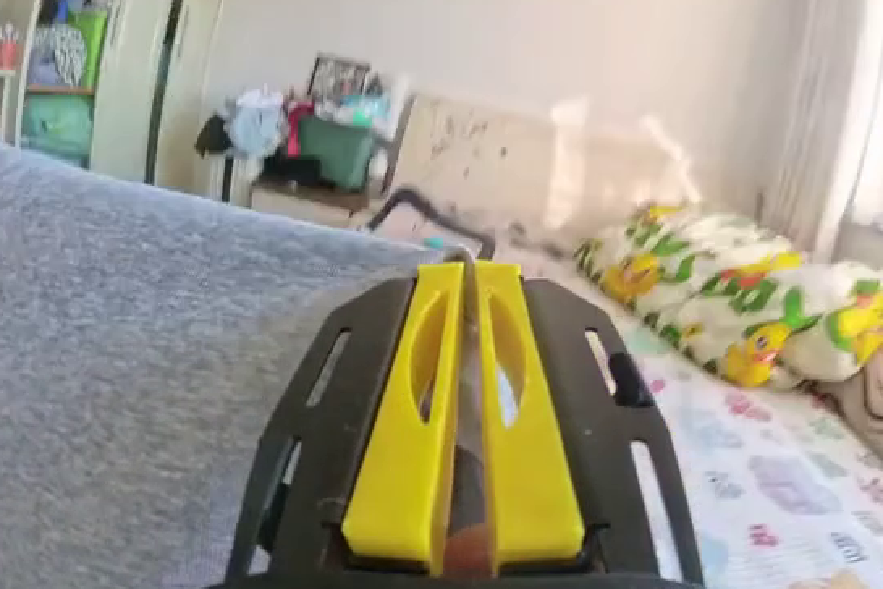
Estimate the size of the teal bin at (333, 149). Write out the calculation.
Real span: about 33.2 cm
Edge pixels: (327, 180), (339, 123)
Span in pixels = sqrt((339 - 327)^2 + (180 - 123)^2) = 58 px
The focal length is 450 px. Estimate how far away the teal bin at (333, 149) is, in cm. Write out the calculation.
Depth = focal length * real span / span in pixels = 450 * 33.2 / 58 = 257.6 cm
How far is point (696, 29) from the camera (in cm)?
246.2
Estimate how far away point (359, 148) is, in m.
2.480
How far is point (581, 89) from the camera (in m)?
2.655
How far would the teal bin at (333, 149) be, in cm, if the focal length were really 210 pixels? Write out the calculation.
Depth = focal length * real span / span in pixels = 210 * 33.2 / 58 = 120.2 cm
